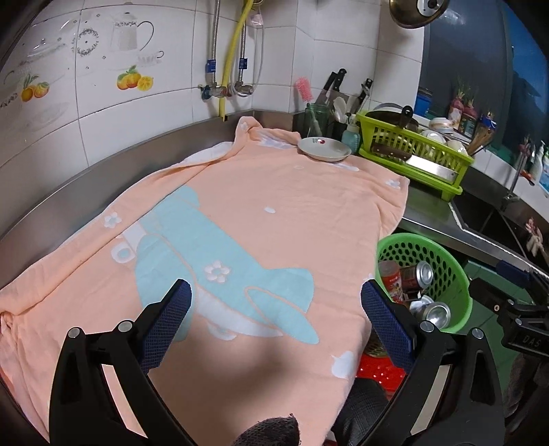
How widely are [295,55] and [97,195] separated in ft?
2.456

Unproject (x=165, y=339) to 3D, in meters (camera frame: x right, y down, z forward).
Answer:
(-0.050, 0.052, 0.074)

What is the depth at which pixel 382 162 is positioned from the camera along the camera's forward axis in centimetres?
58.5

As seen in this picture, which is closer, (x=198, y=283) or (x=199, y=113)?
(x=198, y=283)

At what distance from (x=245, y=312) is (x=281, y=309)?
0.148 ft

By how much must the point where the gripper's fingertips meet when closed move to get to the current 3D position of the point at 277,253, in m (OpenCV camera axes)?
(0.003, 0.014, 0.195)

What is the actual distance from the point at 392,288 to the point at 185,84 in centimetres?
70.7

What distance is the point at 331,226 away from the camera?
38.5cm

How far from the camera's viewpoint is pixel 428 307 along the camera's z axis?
300 millimetres

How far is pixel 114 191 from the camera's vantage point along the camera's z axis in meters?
0.358

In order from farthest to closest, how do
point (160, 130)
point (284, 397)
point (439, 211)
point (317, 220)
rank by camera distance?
point (439, 211), point (160, 130), point (317, 220), point (284, 397)

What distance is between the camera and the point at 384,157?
58.3 centimetres

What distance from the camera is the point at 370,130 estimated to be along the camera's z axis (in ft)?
1.851

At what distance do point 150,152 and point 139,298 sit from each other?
13.74 inches

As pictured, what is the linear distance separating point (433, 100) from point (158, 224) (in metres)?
1.123

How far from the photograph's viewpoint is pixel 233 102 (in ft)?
2.165

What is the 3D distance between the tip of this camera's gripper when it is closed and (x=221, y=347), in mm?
142

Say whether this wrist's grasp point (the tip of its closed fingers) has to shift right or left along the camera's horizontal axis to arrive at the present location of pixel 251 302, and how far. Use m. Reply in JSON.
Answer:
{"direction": "left", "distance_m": 0.031}

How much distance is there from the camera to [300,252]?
329 millimetres

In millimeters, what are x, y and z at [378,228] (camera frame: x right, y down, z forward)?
(210, 14, 400)

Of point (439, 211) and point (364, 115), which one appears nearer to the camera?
point (439, 211)

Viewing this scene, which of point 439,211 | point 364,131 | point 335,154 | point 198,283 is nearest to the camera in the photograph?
point 198,283

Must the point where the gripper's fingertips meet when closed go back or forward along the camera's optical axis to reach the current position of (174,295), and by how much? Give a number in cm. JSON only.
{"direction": "back", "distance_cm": 4.0}

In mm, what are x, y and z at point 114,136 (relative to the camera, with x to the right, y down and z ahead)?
(-349, -183, 330)

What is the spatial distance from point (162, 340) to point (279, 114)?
809mm

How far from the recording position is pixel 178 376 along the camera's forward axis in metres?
0.163
